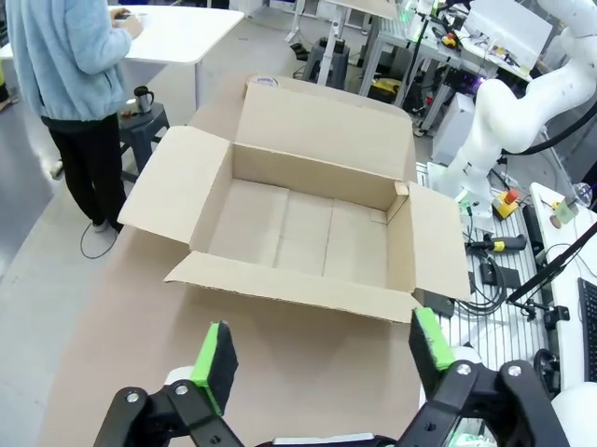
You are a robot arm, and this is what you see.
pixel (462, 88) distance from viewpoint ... 2.18 meters
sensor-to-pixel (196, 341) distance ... 0.50 meters
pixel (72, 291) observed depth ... 1.33 meters
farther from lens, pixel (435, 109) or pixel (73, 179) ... pixel (435, 109)
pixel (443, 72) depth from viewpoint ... 2.08 meters
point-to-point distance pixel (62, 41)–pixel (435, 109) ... 2.32 meters
